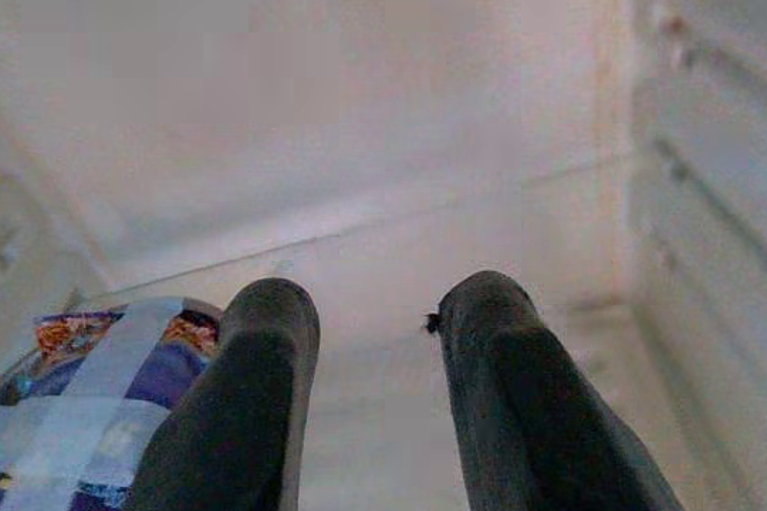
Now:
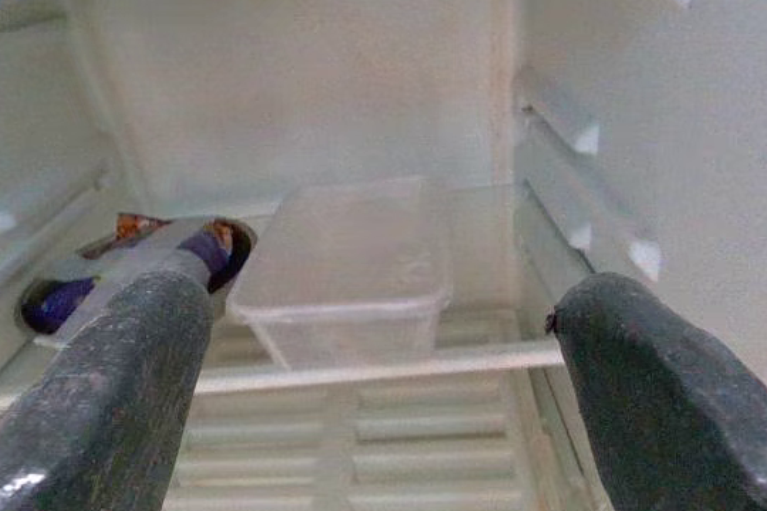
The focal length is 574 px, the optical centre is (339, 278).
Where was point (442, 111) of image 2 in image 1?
[510, 45]
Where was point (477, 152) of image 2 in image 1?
[573, 101]
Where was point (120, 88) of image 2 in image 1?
out of view
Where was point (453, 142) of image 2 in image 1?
[533, 92]
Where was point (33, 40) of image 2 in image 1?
out of view
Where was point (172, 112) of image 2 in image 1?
[85, 122]
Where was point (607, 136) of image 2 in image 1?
out of view
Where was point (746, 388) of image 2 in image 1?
on the gripper
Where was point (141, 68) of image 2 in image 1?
[16, 65]
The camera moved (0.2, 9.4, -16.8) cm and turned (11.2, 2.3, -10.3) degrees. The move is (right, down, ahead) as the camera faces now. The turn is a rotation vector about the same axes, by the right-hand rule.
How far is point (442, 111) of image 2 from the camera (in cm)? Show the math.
In image 1: (510, 45)
Lens distortion: small
Without the rotation = (510, 45) rotated by (-11.2, -2.3, 10.3) degrees = (504, 198)
Disparity in y = 198 - 111 = 87 px
Pixels from centre = 198 - 278 = -80 px
Depth = (focal length * move down - pixels from centre * move ahead) / disparity = (574 * 9.4 - (-80) * (-16.8)) / 87 = (5395.6 - 1344) / 87 = 4051.6 / 87 = 46.6 cm
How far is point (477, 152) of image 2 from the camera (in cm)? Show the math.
In image 1: (573, 101)
Lens distortion: small
Without the rotation = (573, 101) rotated by (-11.2, -2.3, 10.3) degrees = (556, 259)
Disparity in y = 259 - 152 = 107 px
Pixels from centre = 259 - 278 = -19 px
Depth = (focal length * move down - pixels from centre * move ahead) / disparity = (574 * 9.4 - (-19) * (-16.8)) / 107 = (5395.6 - 319.2) / 107 = 5076.4 / 107 = 47.4 cm
